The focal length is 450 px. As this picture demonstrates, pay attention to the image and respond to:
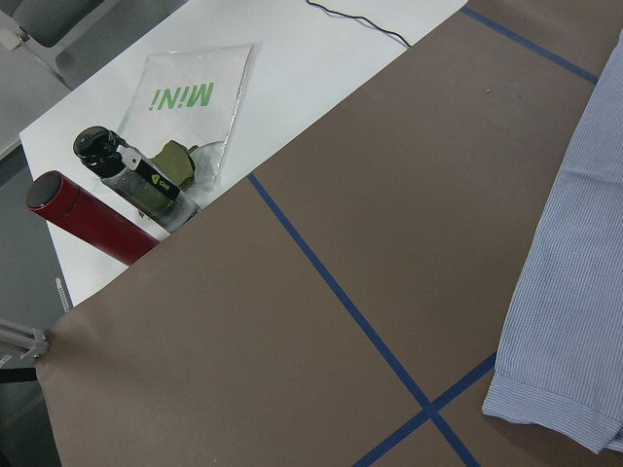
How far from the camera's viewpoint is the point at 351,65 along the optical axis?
836mm

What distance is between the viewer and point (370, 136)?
0.619m

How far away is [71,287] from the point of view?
0.775 meters

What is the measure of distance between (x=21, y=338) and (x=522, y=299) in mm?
619

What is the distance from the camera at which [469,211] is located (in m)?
0.523

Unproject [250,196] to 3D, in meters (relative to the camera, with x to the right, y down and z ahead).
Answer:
(-0.087, -0.057, 0.641)

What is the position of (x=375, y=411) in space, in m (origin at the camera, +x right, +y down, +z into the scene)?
(0.065, 0.178, 0.461)

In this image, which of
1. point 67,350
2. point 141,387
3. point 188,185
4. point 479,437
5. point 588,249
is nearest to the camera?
point 479,437

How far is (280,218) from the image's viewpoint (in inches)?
23.91

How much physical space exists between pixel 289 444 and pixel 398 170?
0.347 metres

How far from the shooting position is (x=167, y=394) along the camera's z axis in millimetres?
547

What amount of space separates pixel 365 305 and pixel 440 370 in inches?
4.19

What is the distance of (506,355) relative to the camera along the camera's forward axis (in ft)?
1.441

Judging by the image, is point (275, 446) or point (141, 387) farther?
point (141, 387)

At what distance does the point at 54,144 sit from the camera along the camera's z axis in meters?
1.037

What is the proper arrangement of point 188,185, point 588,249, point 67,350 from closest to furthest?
point 588,249
point 67,350
point 188,185

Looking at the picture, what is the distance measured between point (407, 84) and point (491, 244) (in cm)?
27.2

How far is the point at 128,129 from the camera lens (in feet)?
3.173

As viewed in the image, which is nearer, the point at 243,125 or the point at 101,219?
the point at 101,219

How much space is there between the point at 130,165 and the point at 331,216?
11.24 inches

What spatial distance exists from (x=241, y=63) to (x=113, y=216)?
456 millimetres

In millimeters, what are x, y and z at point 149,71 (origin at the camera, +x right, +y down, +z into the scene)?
(-373, -378, 1039)

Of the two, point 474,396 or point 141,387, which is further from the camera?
point 141,387
